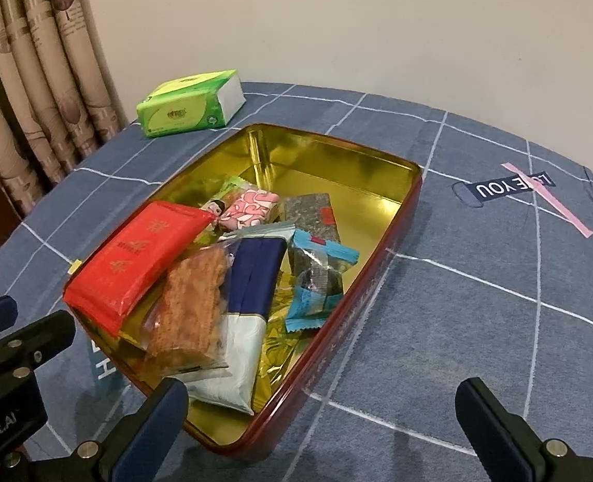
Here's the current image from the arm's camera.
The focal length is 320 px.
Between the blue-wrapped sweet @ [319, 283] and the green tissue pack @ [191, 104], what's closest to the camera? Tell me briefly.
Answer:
The blue-wrapped sweet, by the look of it.
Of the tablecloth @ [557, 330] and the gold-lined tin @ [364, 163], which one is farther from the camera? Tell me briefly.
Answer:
The gold-lined tin is the more distant one.
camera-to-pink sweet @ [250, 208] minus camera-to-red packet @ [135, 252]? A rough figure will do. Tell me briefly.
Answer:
by 59 mm
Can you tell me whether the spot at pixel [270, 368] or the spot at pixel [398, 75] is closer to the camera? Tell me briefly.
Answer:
That's the spot at pixel [270, 368].
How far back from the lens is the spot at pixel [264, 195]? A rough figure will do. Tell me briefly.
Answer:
Its depth is about 258 mm.
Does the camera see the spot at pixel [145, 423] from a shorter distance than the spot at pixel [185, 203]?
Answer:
yes
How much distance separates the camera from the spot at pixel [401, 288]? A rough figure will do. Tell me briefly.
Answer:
Maybe 215 mm.
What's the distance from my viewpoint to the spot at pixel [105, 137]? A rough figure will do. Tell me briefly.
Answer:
789 mm or so.
